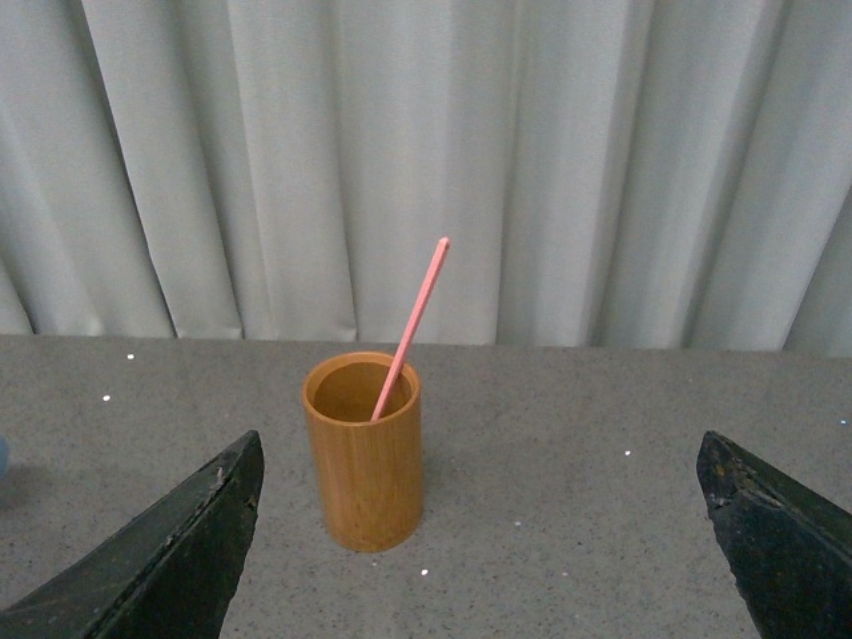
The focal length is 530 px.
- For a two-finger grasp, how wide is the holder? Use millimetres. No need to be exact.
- about 77 mm
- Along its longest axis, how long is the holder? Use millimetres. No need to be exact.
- about 148 mm
